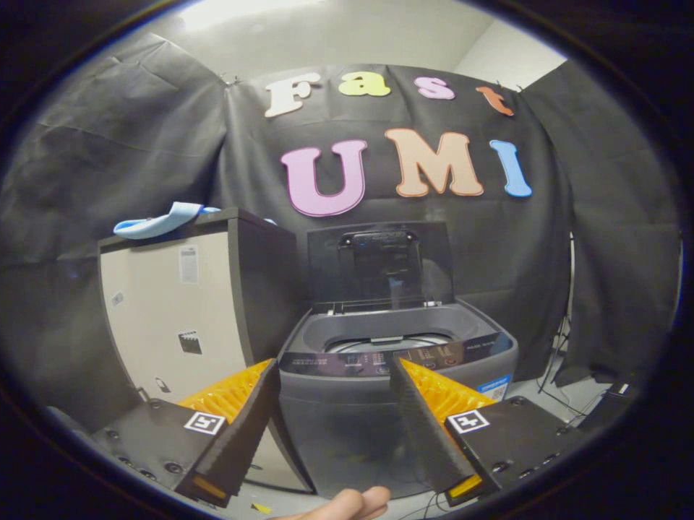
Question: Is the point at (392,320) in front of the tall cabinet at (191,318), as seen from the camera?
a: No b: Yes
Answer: a

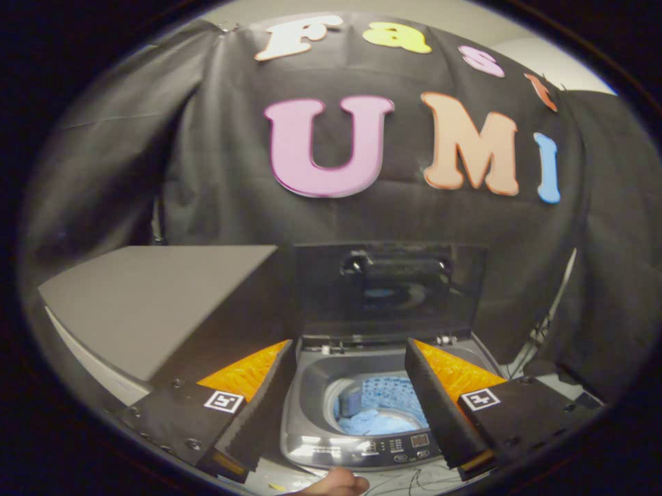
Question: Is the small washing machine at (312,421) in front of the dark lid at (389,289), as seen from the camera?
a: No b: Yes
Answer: b

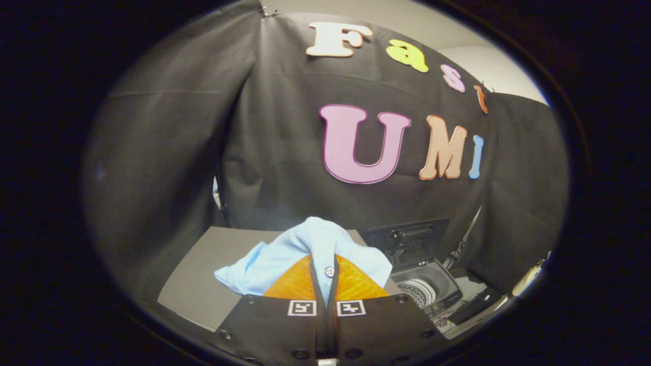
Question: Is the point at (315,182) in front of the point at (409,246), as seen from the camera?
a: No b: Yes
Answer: a

